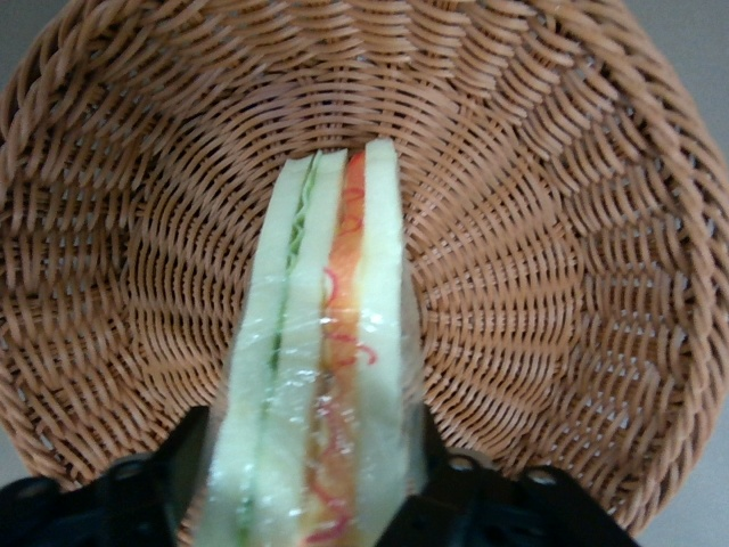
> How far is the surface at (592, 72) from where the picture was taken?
14.5 cm
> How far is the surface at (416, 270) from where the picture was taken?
20.0 cm
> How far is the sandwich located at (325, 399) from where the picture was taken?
12.4 cm
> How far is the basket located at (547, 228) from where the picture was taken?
19.3 cm
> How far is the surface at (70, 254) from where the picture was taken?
19.1 cm
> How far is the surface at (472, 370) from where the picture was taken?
20.9 cm
